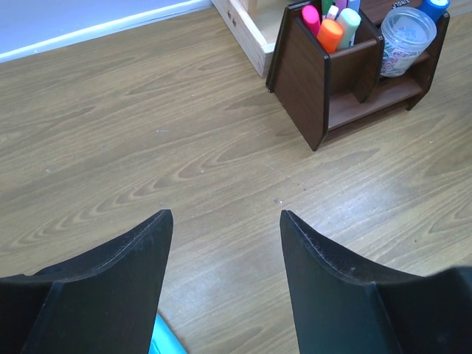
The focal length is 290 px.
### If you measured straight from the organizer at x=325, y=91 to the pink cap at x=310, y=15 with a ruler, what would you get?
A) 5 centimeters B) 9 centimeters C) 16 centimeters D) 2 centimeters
B) 9 centimeters

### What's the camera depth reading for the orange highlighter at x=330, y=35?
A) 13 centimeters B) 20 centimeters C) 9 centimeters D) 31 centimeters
D) 31 centimeters

